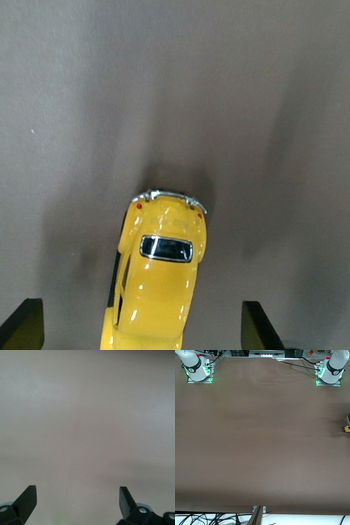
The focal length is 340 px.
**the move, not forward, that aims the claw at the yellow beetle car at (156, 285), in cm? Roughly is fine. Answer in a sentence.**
The offset is 1 cm right and 1 cm up.

